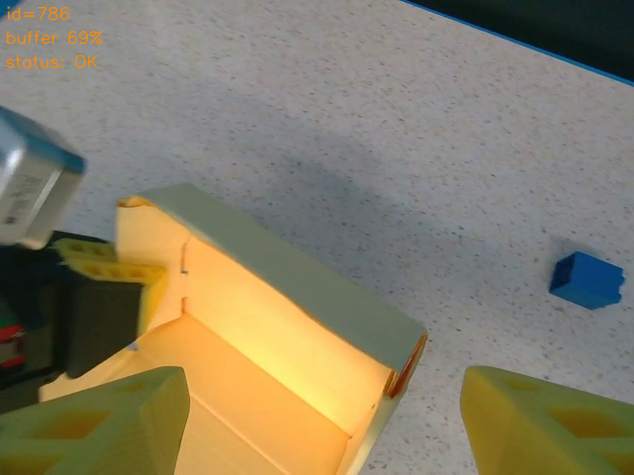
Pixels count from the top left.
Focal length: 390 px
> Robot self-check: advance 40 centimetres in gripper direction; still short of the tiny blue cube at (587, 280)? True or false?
False
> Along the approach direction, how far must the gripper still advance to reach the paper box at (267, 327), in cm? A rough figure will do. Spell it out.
Twelve centimetres
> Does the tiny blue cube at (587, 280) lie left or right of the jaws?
Right
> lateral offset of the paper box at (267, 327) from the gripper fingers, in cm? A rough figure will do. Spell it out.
Three centimetres to the left
